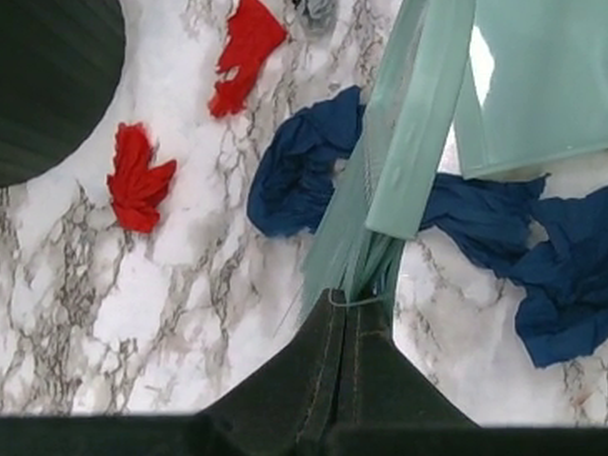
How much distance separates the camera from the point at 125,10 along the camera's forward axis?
0.45m

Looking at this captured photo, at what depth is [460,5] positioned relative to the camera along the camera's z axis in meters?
0.12

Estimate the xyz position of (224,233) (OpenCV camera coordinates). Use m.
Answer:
(-0.047, 0.003, 0.404)

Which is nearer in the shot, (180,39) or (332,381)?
(332,381)

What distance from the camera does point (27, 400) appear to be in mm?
417

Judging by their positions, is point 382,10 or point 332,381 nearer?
point 332,381

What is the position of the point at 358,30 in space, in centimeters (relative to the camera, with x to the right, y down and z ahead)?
(3.5, -12.3, 40.5)

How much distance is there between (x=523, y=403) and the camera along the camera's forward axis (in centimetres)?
34.5

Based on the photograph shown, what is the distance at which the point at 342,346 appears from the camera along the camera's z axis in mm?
110

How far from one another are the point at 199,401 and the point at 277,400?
0.32 metres

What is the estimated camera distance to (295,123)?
15.07 inches

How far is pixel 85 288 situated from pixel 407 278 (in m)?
0.20

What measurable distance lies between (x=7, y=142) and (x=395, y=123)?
32.6 centimetres

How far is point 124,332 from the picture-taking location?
0.41m

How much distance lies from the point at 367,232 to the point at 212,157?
303mm

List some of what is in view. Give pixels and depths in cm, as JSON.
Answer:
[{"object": "teal dustpan", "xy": [573, 37], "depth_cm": 36.8}, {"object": "blue cloth", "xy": [607, 262], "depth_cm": 33.7}, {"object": "teal brush", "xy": [415, 104], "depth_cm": 11.6}]

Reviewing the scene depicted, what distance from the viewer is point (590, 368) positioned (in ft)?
1.11

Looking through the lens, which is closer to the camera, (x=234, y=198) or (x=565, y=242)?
(x=565, y=242)
